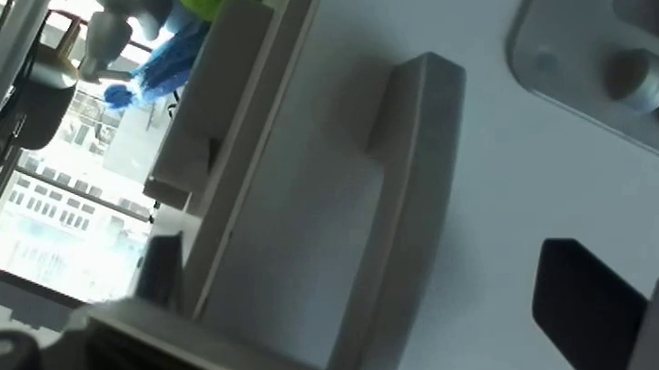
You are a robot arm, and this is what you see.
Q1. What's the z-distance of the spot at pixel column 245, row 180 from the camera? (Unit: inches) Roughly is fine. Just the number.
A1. 6

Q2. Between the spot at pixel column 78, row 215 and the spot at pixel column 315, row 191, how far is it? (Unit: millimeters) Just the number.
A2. 3853

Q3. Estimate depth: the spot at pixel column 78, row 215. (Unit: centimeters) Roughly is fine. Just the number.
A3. 373

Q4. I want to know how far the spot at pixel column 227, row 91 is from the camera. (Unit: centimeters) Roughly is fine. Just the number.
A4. 21

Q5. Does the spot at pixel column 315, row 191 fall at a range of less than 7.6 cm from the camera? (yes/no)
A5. No.

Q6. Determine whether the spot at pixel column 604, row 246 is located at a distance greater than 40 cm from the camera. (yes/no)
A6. No.

